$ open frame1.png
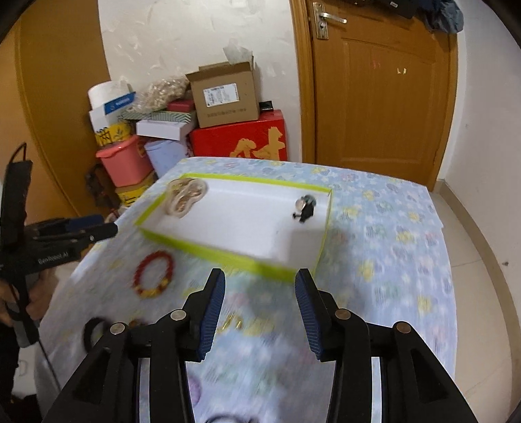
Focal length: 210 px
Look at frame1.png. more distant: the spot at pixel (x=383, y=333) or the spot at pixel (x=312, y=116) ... spot at pixel (x=312, y=116)
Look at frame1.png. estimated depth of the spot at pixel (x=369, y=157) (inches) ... 39
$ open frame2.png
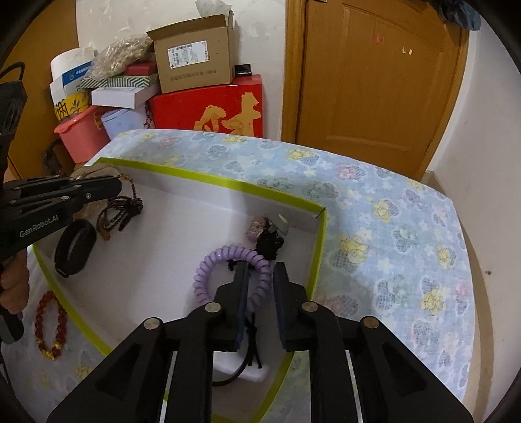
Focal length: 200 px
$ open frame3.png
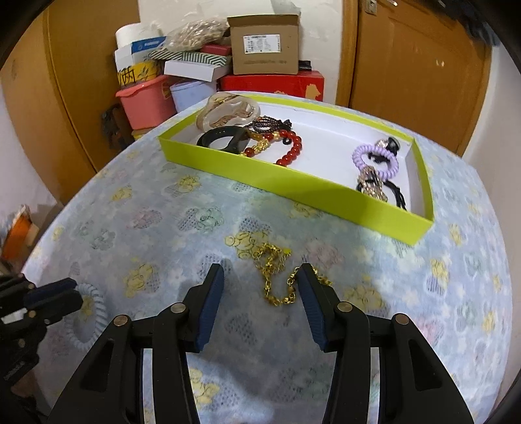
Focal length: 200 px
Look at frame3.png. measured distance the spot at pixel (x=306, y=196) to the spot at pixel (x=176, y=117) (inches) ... 12
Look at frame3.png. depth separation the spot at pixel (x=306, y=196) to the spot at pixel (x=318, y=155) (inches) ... 2
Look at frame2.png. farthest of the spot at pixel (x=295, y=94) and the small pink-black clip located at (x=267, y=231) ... spot at pixel (x=295, y=94)
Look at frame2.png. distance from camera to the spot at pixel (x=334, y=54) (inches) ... 20
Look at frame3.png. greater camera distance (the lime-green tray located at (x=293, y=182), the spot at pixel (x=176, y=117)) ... spot at pixel (x=176, y=117)
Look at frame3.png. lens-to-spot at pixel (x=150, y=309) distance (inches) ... 4
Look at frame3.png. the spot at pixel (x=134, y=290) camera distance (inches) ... 5
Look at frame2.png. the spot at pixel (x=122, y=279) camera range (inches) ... 5
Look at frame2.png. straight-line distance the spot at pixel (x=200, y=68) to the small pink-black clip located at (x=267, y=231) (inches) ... 25
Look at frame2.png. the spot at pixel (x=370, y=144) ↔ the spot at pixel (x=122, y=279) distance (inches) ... 41
